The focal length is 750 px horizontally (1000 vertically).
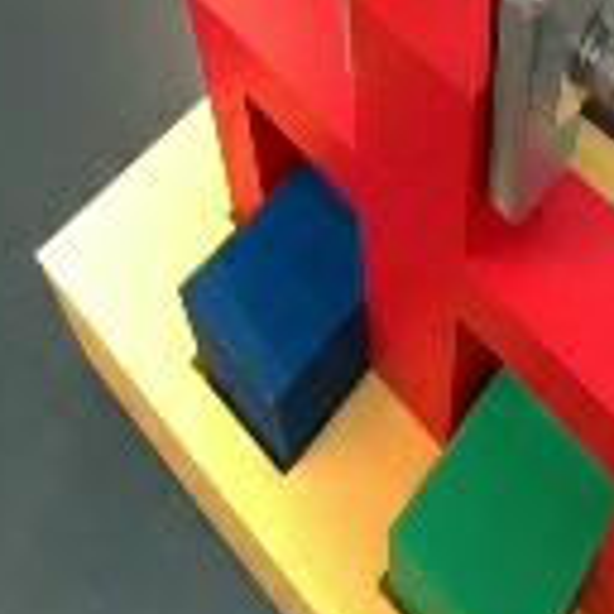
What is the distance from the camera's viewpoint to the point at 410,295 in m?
0.16

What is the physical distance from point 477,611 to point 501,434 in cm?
3.1

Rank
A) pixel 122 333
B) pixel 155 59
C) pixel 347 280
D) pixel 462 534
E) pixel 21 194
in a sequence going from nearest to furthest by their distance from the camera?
pixel 462 534 → pixel 347 280 → pixel 122 333 → pixel 21 194 → pixel 155 59

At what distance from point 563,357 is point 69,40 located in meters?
0.30

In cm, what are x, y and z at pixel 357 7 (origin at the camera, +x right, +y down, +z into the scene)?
(0.9, -3.9, 12.7)

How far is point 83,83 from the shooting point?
0.35 meters

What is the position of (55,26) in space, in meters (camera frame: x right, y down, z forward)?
(-0.117, -0.100, 0.367)

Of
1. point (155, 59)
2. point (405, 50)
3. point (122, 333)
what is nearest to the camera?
point (405, 50)

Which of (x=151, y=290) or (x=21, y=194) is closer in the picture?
(x=151, y=290)

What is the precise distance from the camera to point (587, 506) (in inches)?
6.33

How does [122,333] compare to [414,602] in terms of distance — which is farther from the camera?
[122,333]

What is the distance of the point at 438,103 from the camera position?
120 millimetres

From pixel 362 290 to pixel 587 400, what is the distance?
0.07 meters

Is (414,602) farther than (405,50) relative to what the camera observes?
Yes

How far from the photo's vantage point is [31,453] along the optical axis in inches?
10.82

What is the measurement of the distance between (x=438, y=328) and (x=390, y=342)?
3.0 centimetres

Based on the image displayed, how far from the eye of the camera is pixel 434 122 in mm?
124

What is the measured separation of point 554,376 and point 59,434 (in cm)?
19.6

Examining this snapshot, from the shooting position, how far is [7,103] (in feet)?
1.14

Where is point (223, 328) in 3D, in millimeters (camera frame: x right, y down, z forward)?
(-20, 4, 189)

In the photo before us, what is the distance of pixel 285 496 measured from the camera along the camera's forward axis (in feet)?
0.66

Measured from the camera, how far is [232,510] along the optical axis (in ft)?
0.67

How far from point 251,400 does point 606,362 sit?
95 mm
